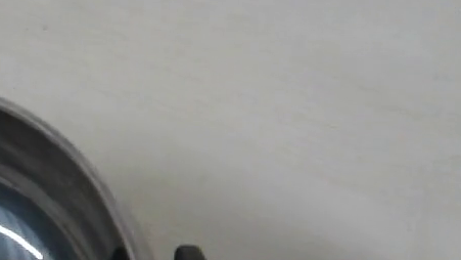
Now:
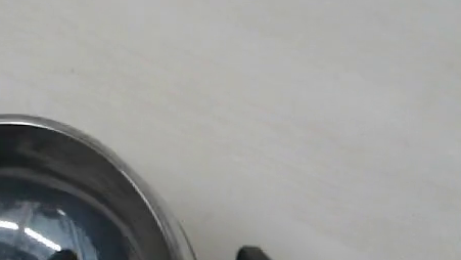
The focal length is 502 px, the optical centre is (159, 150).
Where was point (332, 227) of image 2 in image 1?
[353, 180]
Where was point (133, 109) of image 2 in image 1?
[112, 64]
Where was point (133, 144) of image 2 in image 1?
[114, 104]
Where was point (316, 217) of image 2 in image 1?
[332, 170]
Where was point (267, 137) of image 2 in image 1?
[268, 82]
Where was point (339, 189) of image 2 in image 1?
[359, 135]
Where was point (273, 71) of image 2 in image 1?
[271, 5]
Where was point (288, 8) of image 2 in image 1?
out of view
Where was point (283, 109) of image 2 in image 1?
[286, 47]
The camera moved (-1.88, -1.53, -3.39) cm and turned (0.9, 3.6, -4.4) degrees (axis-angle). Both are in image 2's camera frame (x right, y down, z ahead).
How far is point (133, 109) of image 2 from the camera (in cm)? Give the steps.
Match in image 1: (112, 64)
Lens distortion: small
Without the rotation = (112, 64) rotated by (-0.9, -3.6, 4.4) degrees = (87, 67)
Shift in x = 87 - 133 = -46 px
Pixels from centre = 87 - 159 = -72 px
Depth = (focal length * move right - pixels from centre * move ahead) / shift = (502 * (-1.88) - (-72) * (-3.39)) / (-46) = (-943.76 - 244.08) / (-46) = -1187.84 / (-46) = 25.8 cm
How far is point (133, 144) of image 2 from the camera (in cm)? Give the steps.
Match in image 1: (114, 104)
Lens distortion: small
Without the rotation = (114, 104) rotated by (-0.9, -3.6, 4.4) degrees = (85, 107)
Shift in x = 85 - 133 = -48 px
Pixels from centre = 85 - 159 = -74 px
Depth = (focal length * move right - pixels from centre * move ahead) / shift = (502 * (-1.88) - (-74) * (-3.39)) / (-48) = (-943.76 - 250.86) / (-48) = -1194.62 / (-48) = 24.9 cm
